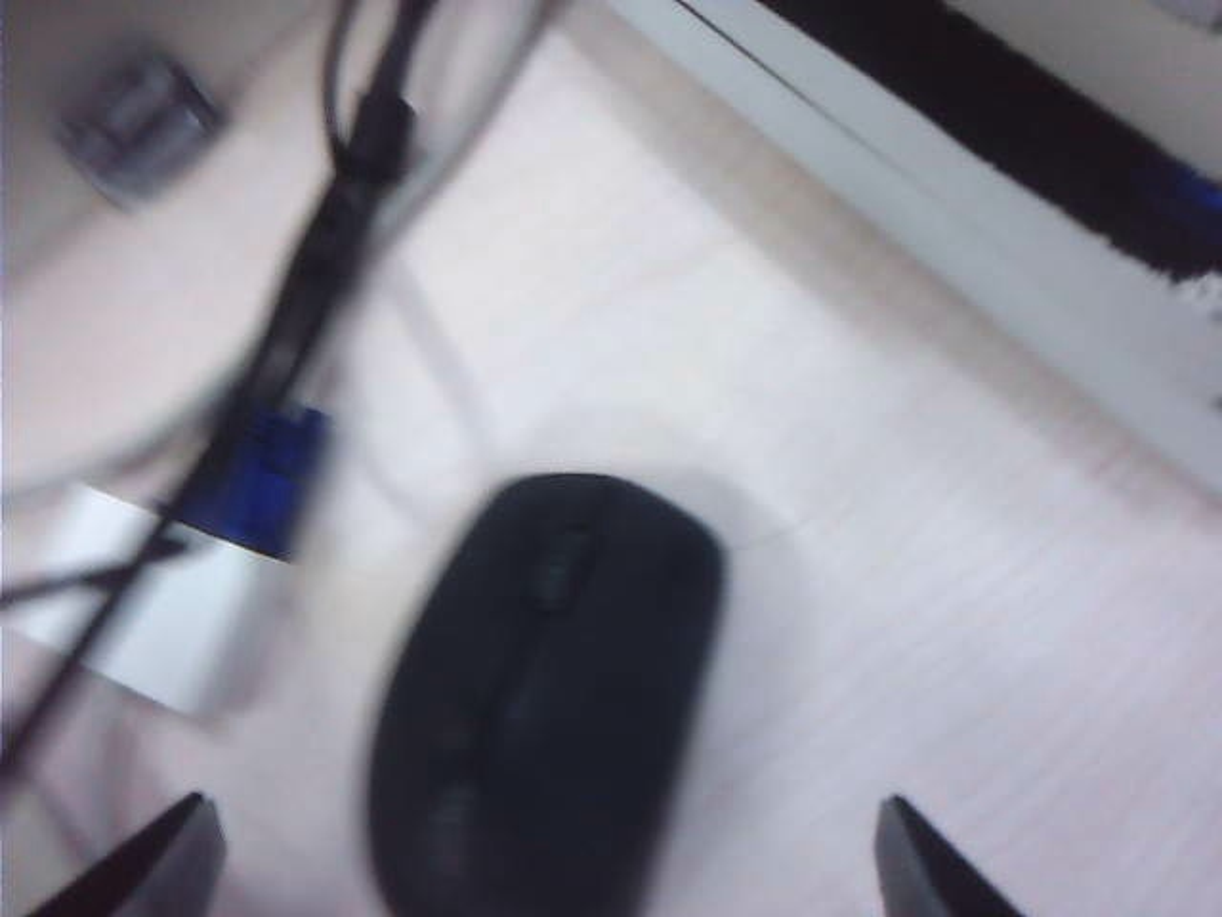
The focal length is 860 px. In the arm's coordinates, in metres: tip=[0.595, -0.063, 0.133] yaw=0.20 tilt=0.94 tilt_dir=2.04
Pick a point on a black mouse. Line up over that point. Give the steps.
Black mouse: at (531, 730)
Spot straight below the gripper: (727, 814)
Offset right in the picture ≈ -0.027 m
Offset up in the picture ≈ 0.013 m
Picture right, in the arm's axes = (cos(yaw), sin(yaw)) = (cos(0.20), sin(0.20)) = (0.980, 0.199)
Picture up, in the arm's axes = (-sin(yaw), cos(yaw)) = (-0.199, 0.980)
Move = offset right × picture right + offset up × picture up = -0.027 × (0.980, 0.199) + 0.013 × (-0.199, 0.980) = (-0.029, 0.007) m
Goal = tip + move = (0.595, -0.063) + (-0.029, 0.007) = (0.566, -0.056) m
Length of the move = √((-0.029)² + 0.007²) = 0.030 m
Lined up already (within 0.02 m)? 0.030 ≥ 0.02, so no
